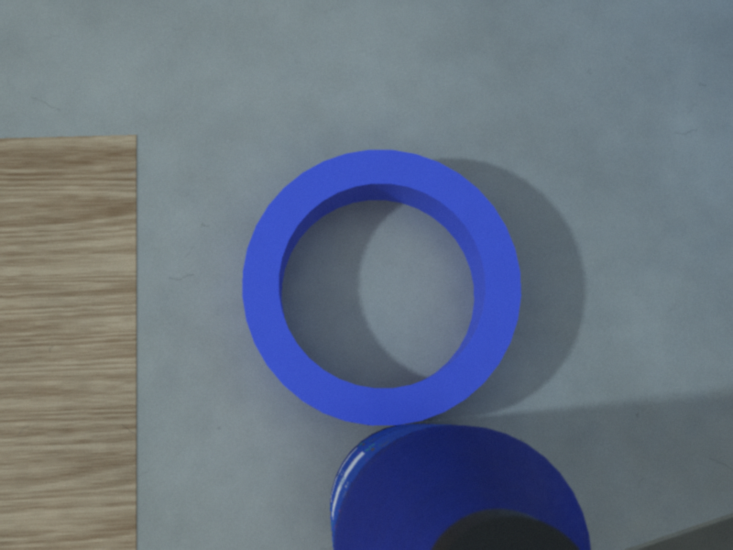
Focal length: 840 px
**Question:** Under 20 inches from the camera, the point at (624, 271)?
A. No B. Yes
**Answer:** B

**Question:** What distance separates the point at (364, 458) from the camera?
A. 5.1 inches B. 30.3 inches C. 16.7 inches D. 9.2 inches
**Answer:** D

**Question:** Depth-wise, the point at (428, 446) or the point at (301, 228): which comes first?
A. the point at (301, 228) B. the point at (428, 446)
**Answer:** B

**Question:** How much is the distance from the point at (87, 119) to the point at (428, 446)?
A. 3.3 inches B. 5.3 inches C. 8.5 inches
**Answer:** C

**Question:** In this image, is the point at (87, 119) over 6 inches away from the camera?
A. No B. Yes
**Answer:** B

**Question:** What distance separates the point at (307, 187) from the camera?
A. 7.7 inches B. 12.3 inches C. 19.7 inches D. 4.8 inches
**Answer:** B

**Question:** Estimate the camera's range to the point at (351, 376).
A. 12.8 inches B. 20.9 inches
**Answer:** A

